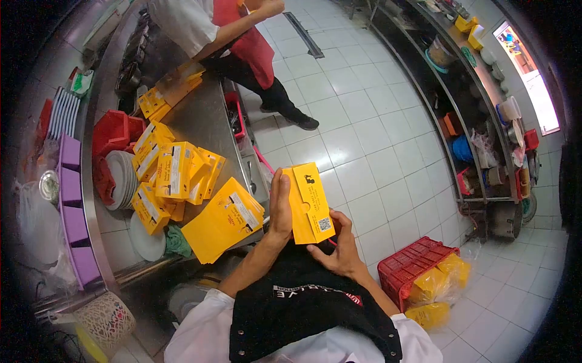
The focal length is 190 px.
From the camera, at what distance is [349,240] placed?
0.353m

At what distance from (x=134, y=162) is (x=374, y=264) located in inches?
69.74

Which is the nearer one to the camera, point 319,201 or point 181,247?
point 319,201

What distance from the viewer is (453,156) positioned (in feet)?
4.232

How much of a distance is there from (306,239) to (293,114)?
3.747 ft

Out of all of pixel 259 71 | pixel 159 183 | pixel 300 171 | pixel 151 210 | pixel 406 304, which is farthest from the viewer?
pixel 406 304

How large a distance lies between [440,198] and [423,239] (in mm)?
486

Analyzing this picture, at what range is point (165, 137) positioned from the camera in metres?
0.559

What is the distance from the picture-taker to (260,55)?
70.6cm

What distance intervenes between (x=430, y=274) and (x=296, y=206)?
1.176 meters

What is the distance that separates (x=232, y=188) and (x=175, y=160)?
0.220 metres

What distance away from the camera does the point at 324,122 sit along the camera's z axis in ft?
4.846

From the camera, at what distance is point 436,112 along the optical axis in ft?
4.260

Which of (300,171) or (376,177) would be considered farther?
(376,177)

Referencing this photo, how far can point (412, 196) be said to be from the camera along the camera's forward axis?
1.427m

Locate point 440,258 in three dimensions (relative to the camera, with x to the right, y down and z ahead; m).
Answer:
(1.100, 0.539, 0.958)

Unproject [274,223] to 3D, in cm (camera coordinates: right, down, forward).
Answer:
(-3.1, 7.3, 35.3)

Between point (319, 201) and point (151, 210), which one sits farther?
point (151, 210)

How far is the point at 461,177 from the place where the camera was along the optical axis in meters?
1.223

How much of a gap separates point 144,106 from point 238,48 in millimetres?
487

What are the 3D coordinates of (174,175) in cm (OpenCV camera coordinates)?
(-30.9, -2.6, 42.9)

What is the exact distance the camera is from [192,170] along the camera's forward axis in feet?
1.563

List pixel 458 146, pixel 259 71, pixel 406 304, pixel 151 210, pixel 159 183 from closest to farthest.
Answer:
pixel 159 183
pixel 151 210
pixel 259 71
pixel 406 304
pixel 458 146
